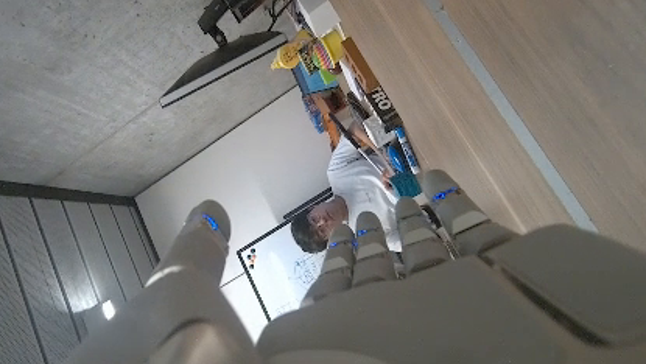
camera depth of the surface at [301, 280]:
2.0 metres.
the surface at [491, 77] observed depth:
0.3 metres.
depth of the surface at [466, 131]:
0.4 metres.
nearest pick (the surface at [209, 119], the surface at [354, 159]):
The surface at [354, 159].
